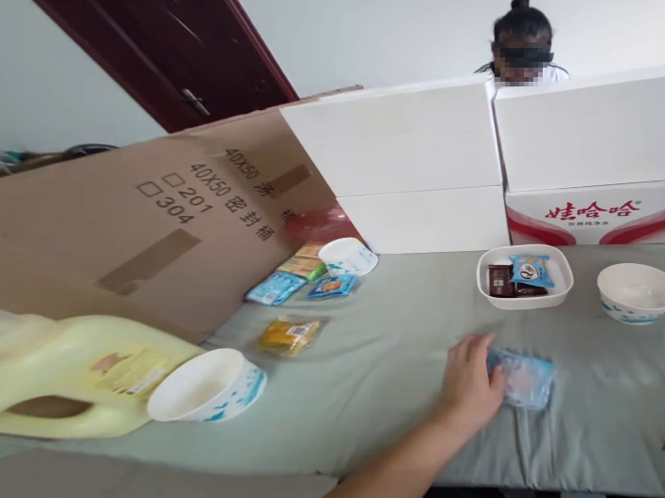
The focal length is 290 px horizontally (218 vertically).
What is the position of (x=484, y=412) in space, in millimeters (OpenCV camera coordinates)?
(165, 252, 330)

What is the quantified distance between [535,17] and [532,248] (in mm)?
874

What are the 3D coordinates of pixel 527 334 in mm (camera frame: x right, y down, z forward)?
(297, 194, 424)

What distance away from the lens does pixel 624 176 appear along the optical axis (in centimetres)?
33.8

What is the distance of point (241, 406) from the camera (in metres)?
0.59

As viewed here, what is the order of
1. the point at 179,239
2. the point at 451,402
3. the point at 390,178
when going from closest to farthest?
the point at 451,402 < the point at 390,178 < the point at 179,239

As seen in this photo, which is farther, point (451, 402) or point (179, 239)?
point (179, 239)

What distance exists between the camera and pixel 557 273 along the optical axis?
471mm

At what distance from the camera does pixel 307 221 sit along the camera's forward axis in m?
0.95

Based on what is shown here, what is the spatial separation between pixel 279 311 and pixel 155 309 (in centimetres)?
18.7

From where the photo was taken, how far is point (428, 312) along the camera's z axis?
1.819ft

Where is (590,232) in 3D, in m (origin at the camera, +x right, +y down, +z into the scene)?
(0.496, -0.034, 0.457)

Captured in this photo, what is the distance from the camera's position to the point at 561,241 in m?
0.52

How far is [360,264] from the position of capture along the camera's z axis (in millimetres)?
732

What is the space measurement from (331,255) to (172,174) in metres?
0.35

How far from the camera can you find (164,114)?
2.21 meters

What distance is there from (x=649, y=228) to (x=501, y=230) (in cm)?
30.6

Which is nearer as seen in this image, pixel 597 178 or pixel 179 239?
pixel 597 178

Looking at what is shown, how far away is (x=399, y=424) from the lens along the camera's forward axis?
0.42m

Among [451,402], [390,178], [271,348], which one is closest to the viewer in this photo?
[451,402]

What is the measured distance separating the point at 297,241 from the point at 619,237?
81.8 centimetres

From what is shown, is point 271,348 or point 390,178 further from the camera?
point 271,348

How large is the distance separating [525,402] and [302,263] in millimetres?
616
